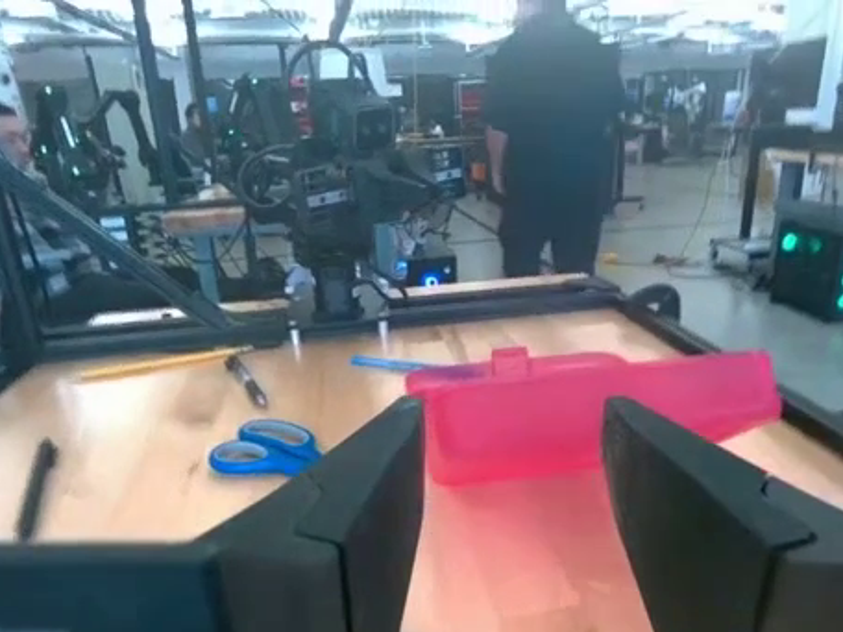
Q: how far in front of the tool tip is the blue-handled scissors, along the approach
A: The gripper's remaining advance to be level with the blue-handled scissors is 303 mm.
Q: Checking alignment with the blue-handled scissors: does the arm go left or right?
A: To grasp the blue-handled scissors, the jaws have to slide left.
